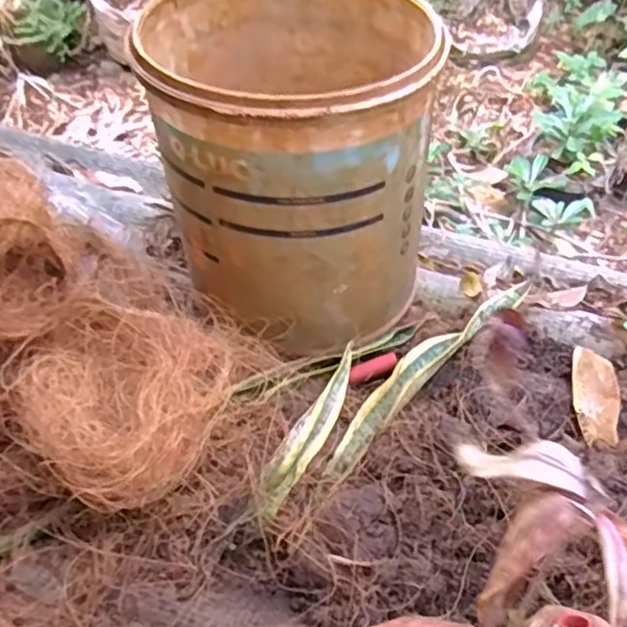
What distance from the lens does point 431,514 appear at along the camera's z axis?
375 millimetres

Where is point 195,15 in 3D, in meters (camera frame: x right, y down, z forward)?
(-0.075, -0.192, 0.481)

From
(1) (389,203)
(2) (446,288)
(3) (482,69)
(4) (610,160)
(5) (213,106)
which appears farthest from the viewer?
(3) (482,69)

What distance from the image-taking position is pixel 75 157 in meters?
0.70

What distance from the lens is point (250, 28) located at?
0.51 meters

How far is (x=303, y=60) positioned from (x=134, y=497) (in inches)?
13.40

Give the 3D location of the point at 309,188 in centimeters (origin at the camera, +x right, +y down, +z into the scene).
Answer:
(-0.1, -6.9, 39.7)

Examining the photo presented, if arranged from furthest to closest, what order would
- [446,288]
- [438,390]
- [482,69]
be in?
[482,69]
[446,288]
[438,390]

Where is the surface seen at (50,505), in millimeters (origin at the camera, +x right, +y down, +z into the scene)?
(-156, 116, 406)

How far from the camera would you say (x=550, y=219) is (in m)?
1.47

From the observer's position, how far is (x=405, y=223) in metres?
0.45

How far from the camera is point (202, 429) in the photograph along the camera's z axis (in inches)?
16.10

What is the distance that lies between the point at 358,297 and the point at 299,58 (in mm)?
191

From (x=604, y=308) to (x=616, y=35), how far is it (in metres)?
2.03

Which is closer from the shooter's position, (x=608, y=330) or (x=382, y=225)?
(x=382, y=225)

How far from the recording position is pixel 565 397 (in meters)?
0.45

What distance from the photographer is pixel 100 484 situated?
35.2 cm

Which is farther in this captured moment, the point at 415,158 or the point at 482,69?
the point at 482,69

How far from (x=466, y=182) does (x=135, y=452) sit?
172.6 centimetres

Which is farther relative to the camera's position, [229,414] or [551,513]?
[229,414]

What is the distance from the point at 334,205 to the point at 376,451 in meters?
0.15

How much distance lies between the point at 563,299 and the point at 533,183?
139.3 cm

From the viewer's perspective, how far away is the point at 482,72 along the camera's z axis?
2.32 metres
